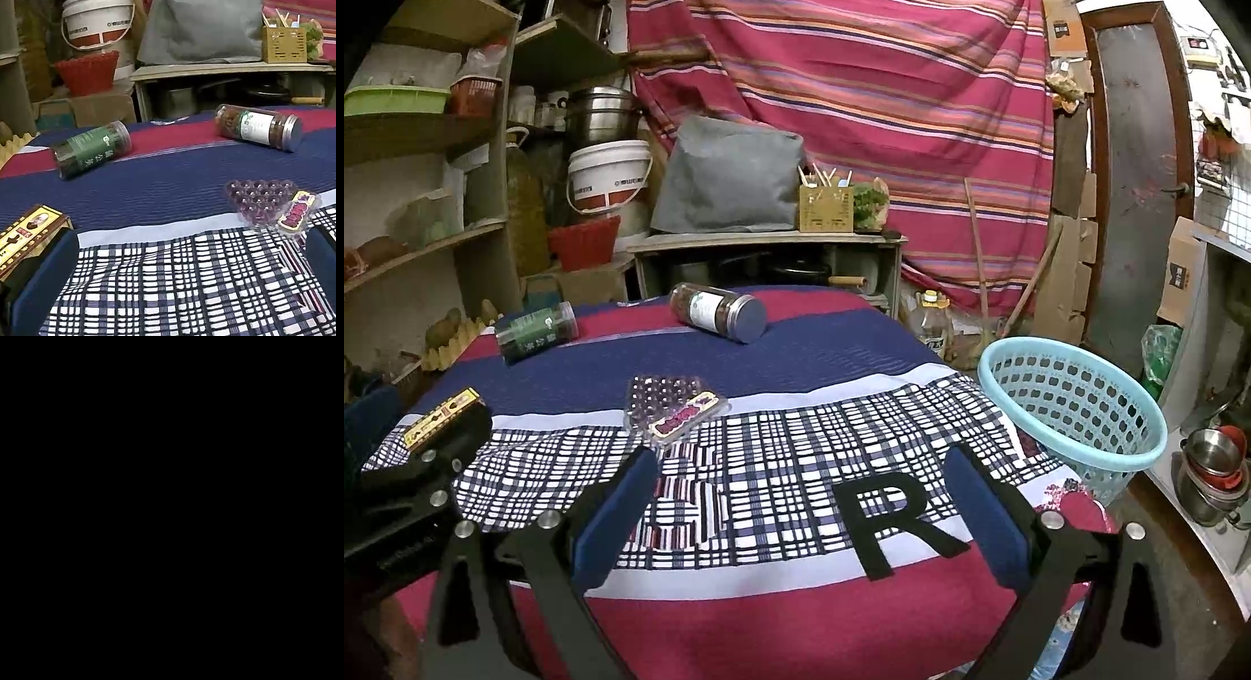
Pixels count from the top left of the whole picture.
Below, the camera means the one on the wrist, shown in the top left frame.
How far does the low bench at 228,68 sit from the cloth-covered table at 190,298? [cm] Answer in JSON.
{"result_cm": 77.6}
Need the farther of the green-labelled jar at 92,154 and the yellow-brown flat box at 20,242 from the camera. Answer in JSON.
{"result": "green-labelled jar"}
What gripper opening do I need for the green-labelled jar at 92,154? [cm] Answer in JSON.
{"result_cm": 6.0}
